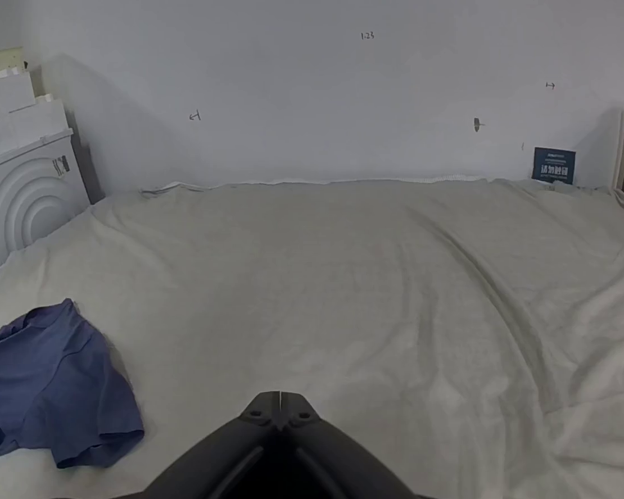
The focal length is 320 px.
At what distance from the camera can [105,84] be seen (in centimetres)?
106.1

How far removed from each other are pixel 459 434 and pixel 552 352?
182 millimetres

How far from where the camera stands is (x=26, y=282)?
58.5 centimetres

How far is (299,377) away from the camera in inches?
13.93

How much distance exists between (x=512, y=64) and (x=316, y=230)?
0.849 meters

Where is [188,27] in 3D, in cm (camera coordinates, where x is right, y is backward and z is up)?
(-42.2, -90.8, 80.1)

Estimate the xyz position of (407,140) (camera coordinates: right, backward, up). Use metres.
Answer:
(0.318, -0.986, 0.357)

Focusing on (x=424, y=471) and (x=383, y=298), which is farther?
(x=383, y=298)

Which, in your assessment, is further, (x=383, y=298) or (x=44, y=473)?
(x=383, y=298)

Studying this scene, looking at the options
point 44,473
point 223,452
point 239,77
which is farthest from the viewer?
point 239,77

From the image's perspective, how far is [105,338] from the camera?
16.69 inches

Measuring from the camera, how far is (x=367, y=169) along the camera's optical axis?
1.058m

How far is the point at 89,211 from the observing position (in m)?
1.003

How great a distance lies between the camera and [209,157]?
1149mm

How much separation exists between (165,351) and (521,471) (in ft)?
1.484

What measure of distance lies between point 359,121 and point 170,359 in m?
0.897

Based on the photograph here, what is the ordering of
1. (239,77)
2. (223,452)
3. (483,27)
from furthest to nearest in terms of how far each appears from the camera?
1. (239,77)
2. (483,27)
3. (223,452)

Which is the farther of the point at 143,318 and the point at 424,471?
the point at 143,318

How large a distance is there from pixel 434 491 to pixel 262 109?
43.40 inches

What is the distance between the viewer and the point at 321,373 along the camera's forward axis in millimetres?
357

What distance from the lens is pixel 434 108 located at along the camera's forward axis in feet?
3.013

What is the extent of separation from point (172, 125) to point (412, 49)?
0.908 metres

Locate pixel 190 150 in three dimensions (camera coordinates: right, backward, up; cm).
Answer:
(-46.9, -114.9, 39.2)
